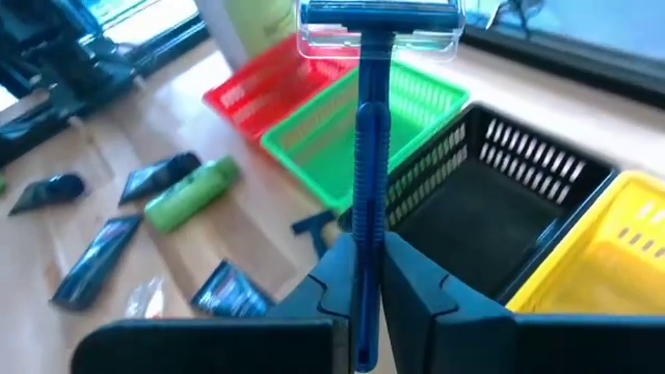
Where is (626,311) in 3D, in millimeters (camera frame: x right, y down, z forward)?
(177, 76, 208)

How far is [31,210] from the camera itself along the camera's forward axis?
0.40m

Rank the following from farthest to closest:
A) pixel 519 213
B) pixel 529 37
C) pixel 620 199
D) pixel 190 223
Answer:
1. pixel 529 37
2. pixel 190 223
3. pixel 519 213
4. pixel 620 199

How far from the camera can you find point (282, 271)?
0.28m

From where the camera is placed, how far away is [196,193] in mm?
329

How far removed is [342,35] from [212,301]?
0.25m

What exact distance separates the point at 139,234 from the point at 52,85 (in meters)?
0.37

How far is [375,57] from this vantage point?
8.5 cm

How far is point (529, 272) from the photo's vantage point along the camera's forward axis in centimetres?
18.7

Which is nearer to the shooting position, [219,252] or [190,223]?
[219,252]

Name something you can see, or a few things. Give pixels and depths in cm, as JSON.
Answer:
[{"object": "blue razor", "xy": [366, 135], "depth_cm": 9.0}]

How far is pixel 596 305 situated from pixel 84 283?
393 millimetres

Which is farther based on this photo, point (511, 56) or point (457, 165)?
point (511, 56)

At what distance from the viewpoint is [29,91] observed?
59.8cm

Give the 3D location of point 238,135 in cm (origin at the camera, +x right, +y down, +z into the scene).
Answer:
(-11.9, -6.1, 39.7)

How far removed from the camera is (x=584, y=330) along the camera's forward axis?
3.5cm

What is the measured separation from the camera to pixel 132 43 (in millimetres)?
553

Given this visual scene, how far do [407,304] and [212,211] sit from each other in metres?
0.30
